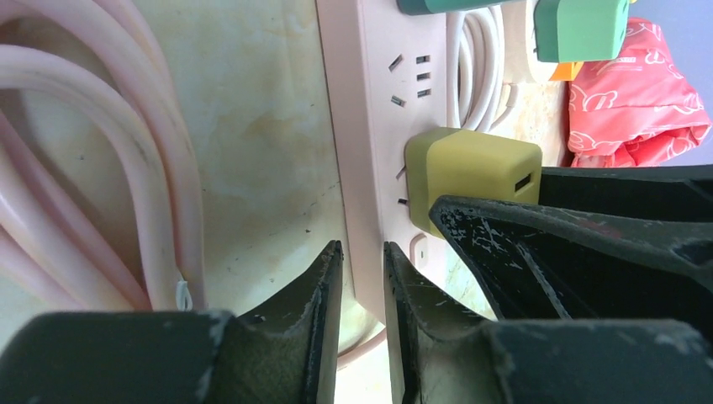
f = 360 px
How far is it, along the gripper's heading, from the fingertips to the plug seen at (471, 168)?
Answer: 0.007m.
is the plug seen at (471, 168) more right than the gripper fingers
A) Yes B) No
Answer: A
